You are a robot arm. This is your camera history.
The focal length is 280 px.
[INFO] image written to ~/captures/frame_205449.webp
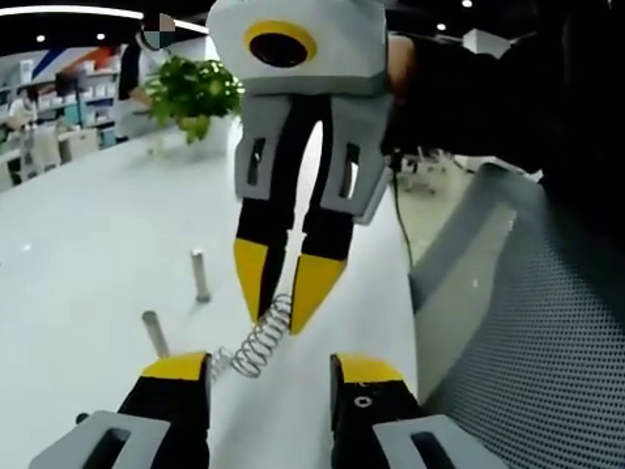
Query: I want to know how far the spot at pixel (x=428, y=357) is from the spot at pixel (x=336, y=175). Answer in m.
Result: 0.229m
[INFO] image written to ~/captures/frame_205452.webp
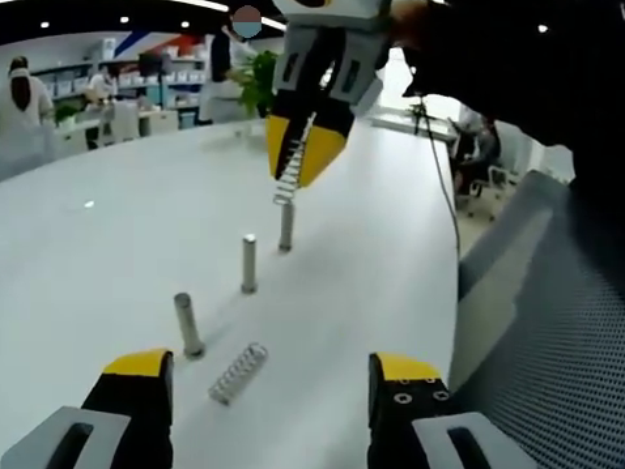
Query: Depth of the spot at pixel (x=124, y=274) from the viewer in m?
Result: 0.244m
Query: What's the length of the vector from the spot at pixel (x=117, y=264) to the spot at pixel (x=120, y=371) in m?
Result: 0.247m
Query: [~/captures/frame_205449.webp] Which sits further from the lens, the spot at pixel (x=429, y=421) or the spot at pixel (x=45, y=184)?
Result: the spot at pixel (x=45, y=184)
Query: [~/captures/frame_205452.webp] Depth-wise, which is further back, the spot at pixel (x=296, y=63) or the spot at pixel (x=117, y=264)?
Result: the spot at pixel (x=117, y=264)
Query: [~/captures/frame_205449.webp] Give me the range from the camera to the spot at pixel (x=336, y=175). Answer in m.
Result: 0.129m
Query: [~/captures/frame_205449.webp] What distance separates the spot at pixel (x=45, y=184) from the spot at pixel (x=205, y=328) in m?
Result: 0.831m
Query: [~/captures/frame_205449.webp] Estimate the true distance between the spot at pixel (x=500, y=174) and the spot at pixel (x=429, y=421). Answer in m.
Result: 0.271m
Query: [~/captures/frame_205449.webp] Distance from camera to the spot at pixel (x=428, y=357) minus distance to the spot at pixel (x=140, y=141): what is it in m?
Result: -0.829m
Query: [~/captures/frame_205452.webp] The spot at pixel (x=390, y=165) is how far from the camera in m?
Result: 0.801m
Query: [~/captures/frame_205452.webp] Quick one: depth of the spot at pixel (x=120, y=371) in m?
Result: 0.068m
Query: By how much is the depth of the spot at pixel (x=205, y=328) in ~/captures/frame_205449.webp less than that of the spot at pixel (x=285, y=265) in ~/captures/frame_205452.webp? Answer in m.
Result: 0.075m
